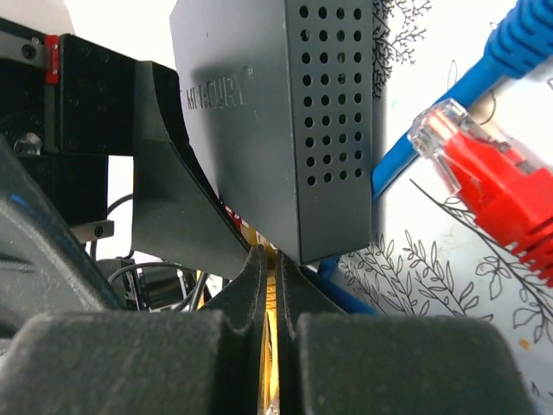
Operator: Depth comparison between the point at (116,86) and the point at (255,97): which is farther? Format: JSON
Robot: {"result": "point at (116,86)"}
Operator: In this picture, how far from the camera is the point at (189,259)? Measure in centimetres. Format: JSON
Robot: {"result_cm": 16.9}
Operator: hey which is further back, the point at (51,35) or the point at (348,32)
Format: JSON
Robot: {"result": "point at (51,35)"}
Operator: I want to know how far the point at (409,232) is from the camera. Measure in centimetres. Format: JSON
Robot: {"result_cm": 9.7}
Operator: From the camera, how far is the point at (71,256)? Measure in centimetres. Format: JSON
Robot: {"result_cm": 8.8}
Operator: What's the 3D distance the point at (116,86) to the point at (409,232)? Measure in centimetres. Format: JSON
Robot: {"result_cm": 14.9}
